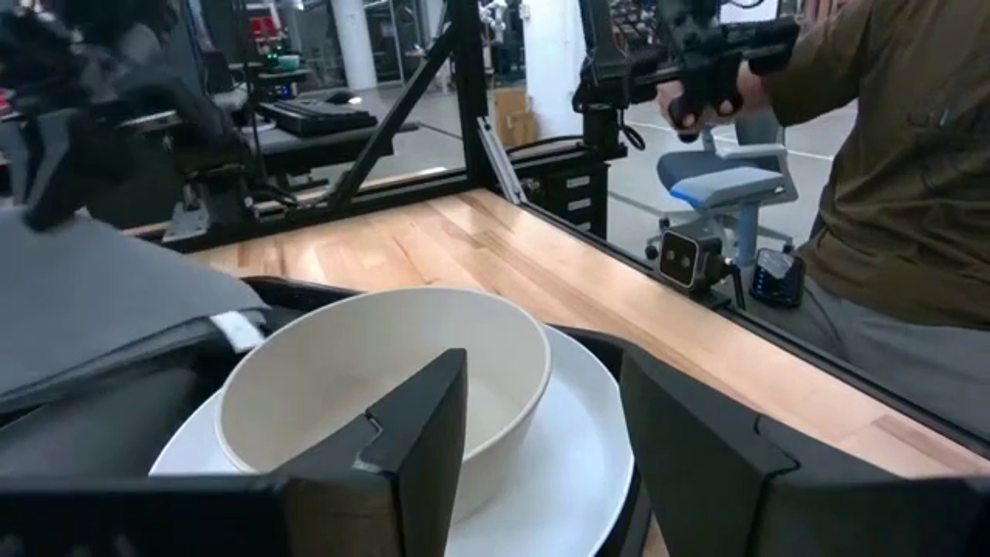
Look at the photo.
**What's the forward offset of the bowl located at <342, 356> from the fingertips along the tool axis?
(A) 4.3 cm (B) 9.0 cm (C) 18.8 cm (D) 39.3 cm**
C

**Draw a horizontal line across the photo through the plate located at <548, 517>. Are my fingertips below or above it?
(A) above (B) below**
A

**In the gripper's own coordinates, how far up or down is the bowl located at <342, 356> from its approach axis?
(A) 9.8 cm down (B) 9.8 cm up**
A

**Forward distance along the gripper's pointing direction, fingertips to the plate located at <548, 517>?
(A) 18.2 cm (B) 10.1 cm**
B

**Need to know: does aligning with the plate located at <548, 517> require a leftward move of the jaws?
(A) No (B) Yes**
A

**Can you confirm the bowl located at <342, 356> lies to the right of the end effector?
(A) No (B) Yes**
A

